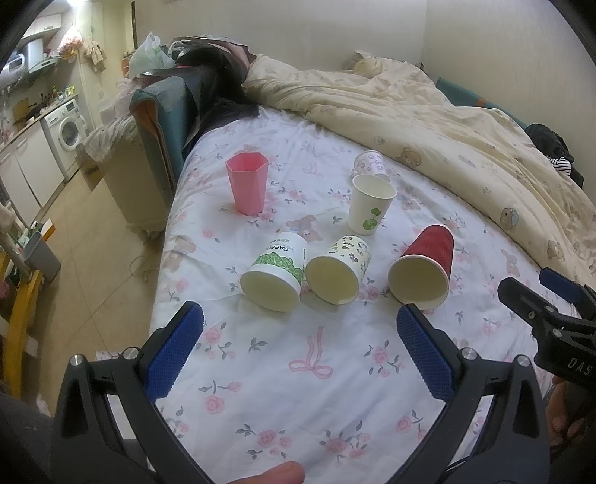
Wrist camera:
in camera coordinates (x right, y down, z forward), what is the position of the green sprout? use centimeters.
11.1, -2.2, 34.7
